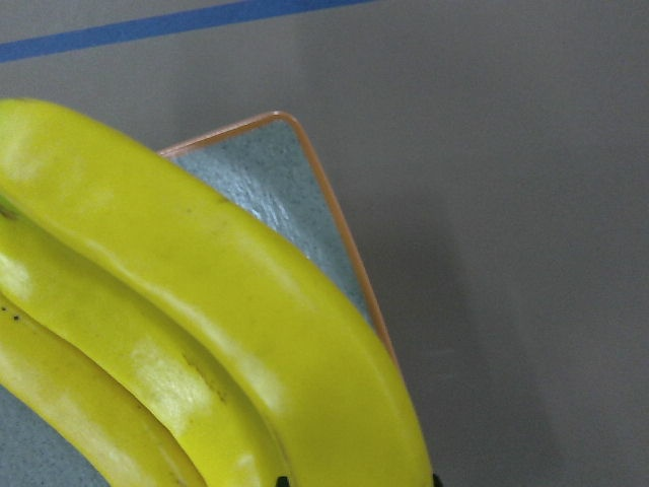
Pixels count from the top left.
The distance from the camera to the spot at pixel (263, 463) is 15 centimeters.
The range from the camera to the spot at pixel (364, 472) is 12 centimeters.
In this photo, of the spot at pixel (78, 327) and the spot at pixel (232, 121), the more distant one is the spot at pixel (232, 121).
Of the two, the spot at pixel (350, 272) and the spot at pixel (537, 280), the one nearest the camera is the spot at pixel (350, 272).
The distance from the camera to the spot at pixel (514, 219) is 22 centimeters.
